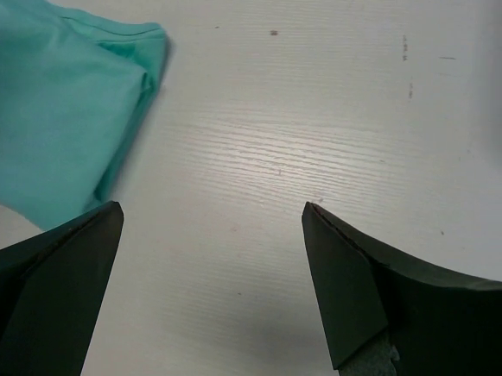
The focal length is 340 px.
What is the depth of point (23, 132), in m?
0.324
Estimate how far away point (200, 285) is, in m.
0.289
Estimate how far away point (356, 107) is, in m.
0.279
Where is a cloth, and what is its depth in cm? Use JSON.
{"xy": [51, 95], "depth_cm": 32.9}
